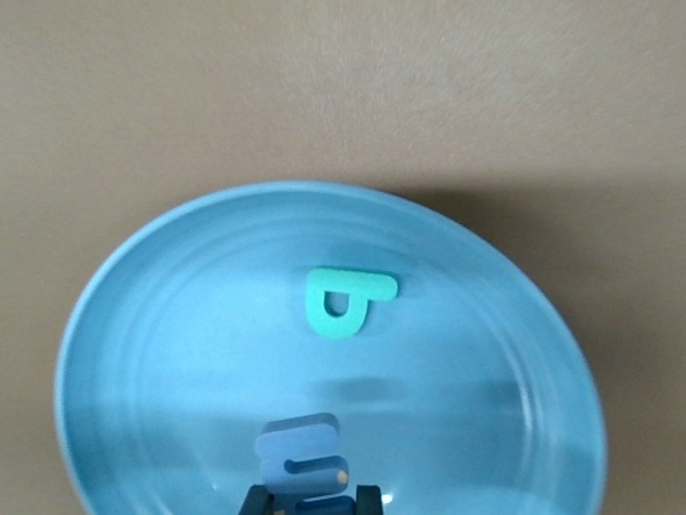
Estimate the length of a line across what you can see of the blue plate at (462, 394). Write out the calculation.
True span ≈ 18.2 cm
Edges: (58, 369), (595, 393)
Span in the image = √((595 − 58)² + (393 − 369)²) = 538 px
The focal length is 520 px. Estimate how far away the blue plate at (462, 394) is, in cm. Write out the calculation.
Distance from the camera = focal length × true span ÷ span in the image = 520 × 18.2 ÷ 538 = 17.6 cm
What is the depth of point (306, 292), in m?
0.177
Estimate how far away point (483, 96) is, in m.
0.158
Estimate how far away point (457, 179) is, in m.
0.167
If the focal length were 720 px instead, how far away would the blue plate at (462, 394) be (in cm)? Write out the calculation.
Distance from the camera = focal length × true span ÷ span in the image = 720 × 18.2 ÷ 538 = 24.4 cm
